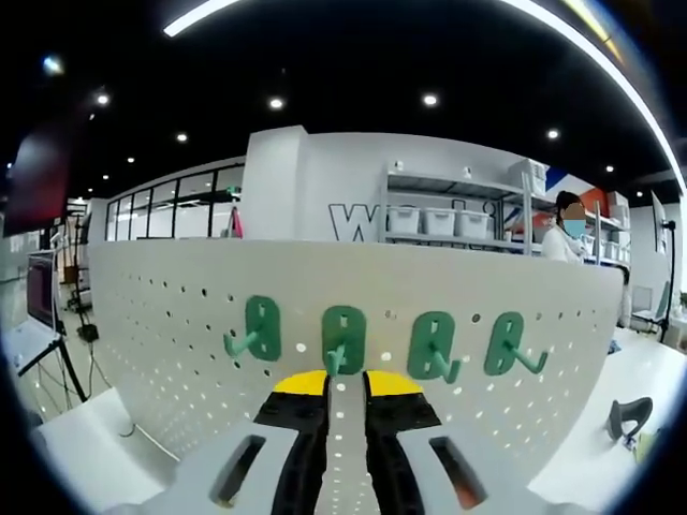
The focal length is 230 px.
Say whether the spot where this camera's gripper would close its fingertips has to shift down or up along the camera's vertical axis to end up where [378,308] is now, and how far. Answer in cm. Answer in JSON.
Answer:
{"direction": "up", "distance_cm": 3.2}

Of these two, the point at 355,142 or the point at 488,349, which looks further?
the point at 355,142

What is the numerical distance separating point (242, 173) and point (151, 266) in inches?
144.08

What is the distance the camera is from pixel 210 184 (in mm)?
3233

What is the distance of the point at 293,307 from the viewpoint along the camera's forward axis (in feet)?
0.427

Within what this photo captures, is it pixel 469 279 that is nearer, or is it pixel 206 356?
pixel 469 279

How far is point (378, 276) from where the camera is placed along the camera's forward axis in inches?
4.79

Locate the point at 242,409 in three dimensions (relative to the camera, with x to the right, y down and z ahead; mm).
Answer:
(-87, 119, 146)

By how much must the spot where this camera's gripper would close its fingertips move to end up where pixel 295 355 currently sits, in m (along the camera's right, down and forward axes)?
(-0.044, 0.001, 0.005)

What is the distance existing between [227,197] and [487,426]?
12.792ft

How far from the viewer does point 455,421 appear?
0.121 meters

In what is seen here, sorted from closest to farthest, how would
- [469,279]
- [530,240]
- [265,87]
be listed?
[469,279] → [530,240] → [265,87]

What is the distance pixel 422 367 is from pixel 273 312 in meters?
0.097

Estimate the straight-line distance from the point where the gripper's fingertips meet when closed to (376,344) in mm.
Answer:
11

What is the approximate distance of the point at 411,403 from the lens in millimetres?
72

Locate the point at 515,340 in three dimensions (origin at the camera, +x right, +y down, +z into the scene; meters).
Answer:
(0.109, 0.049, 0.112)

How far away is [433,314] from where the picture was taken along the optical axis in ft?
0.388

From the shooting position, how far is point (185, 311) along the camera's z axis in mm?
145

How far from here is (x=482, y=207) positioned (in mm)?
2333

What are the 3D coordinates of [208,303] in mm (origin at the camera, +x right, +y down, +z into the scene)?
(-99, 27, 140)

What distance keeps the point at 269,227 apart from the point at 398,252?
2493 millimetres

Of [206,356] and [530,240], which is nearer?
[206,356]

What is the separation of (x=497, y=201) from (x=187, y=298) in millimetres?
3004

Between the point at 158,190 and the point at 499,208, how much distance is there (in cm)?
609.1

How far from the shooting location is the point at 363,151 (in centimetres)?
248.7

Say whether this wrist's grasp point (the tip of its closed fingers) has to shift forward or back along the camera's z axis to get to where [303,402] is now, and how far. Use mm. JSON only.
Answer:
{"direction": "back", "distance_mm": 56}

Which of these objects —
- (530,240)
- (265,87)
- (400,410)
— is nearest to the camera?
(400,410)
